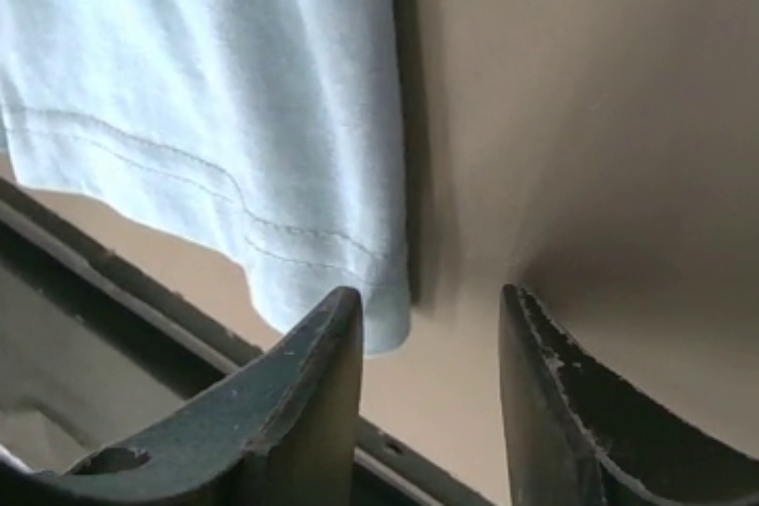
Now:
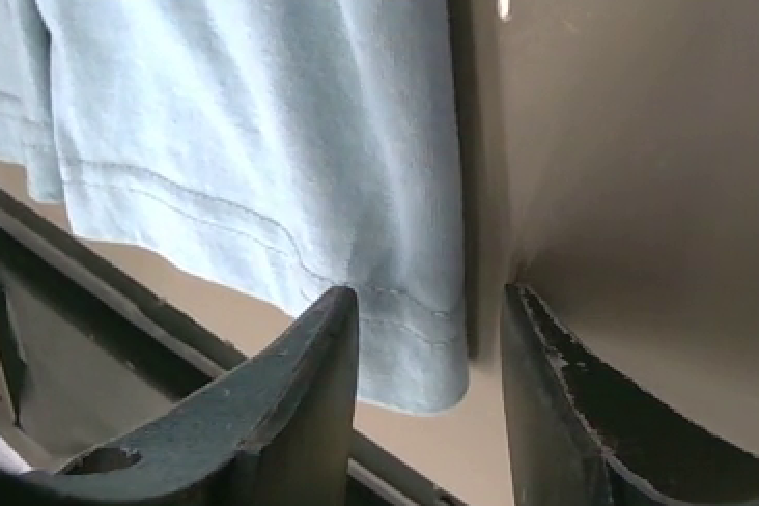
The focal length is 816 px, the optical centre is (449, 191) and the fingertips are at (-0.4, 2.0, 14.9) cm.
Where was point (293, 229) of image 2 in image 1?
[238, 174]
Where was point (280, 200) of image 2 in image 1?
[225, 145]
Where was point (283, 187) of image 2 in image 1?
[227, 132]
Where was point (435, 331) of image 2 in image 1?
[375, 273]
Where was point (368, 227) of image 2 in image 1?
[311, 171]
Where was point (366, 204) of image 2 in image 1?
[309, 148]
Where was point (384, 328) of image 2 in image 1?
[327, 272]
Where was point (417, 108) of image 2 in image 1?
[358, 51]
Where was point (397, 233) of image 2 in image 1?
[339, 177]
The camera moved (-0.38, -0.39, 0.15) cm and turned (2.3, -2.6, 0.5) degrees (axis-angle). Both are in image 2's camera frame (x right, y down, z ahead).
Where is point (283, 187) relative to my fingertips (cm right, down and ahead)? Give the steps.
Match in image 1: (227, 132)
Lens distortion: small
With the camera's turn undone = (227, 132) rotated by (-2.3, 2.6, -0.5) degrees = (266, 167)
Disparity in y = 167 - 187 = -20 px
Pixels from centre = 167 - 191 = -24 px
Depth = (focal length * move down - pixels from centre * move ahead) / disparity = (816 * (-0.39) - (-24) * 0.15) / (-20) = (-318.24 - (-3.6)) / (-20) = -314.64 / (-20) = 15.7 cm
Right of the camera = (x - centre x) * depth / focal length = (283 - 449) * 15.7 / 816 = -3.2 cm
Down from the camera = (y - centre y) * depth / focal length = (187 - 191) * 15.7 / 816 = -0.1 cm
From the fingertips = (right, down, depth) - fingertips = (-3.2, -0.1, 15.7) - (-0.4, 2.0, 14.9) = (-2.8, -2.1, 0.8) cm
Would closing now pinch that exact spot? no
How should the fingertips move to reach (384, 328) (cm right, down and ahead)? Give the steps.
Match in image 1: (327, 272)
Lens distortion: small
With the camera's turn undone = (327, 272) rotated by (-2.3, 2.6, -0.5) degrees = (365, 306)
Disparity in y = 306 - 328 = -22 px
Pixels from centre = 306 - 191 = 115 px
Depth = (focal length * move down - pixels from centre * move ahead) / disparity = (816 * (-0.39) - 115 * 0.15) / (-22) = (-318.24 - 17.25) / (-22) = -335.49 / (-22) = 15.2 cm
Right of the camera = (x - centre x) * depth / focal length = (384 - 449) * 15.2 / 816 = -1.2 cm
Down from the camera = (y - centre y) * depth / focal length = (328 - 191) * 15.2 / 816 = 2.6 cm
From the fingertips = (right, down, depth) - fingertips = (-1.2, 2.6, 15.2) - (-0.4, 2.0, 14.9) = (-0.8, 0.6, 0.3) cm
Would closing now pinch that exact spot? yes
